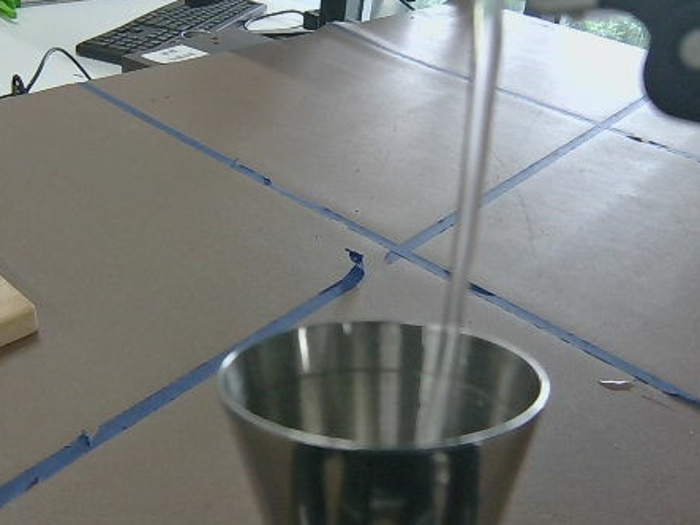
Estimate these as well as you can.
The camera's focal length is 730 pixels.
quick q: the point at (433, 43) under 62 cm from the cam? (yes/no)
No.
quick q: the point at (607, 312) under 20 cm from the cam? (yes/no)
No.
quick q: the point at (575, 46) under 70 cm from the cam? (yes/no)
No.
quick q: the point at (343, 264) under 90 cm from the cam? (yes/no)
Yes.
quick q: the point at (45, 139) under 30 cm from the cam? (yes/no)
No.
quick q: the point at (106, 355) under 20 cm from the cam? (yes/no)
No.
